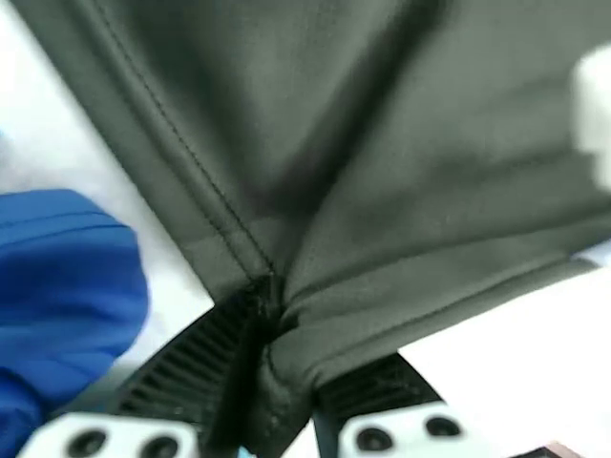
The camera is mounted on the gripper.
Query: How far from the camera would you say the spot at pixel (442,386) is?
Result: Roughly 184 millimeters.
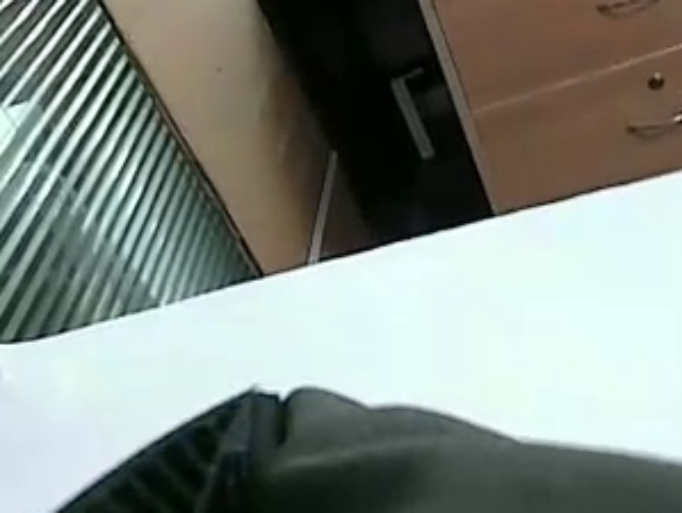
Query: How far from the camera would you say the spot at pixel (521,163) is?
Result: Roughly 1516 millimeters.
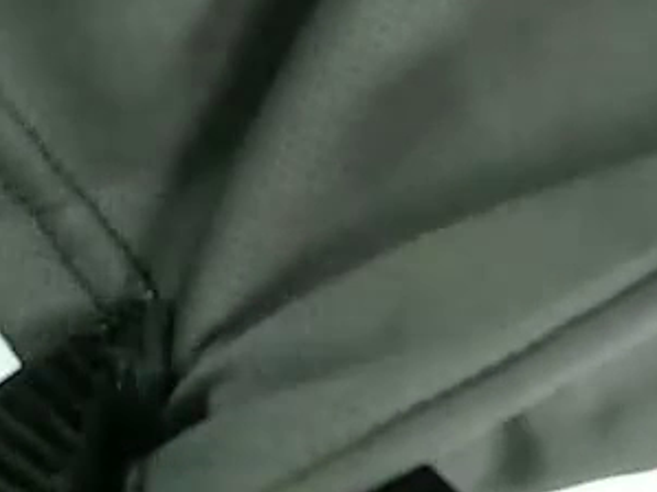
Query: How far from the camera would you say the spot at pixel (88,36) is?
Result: Roughly 125 millimeters.
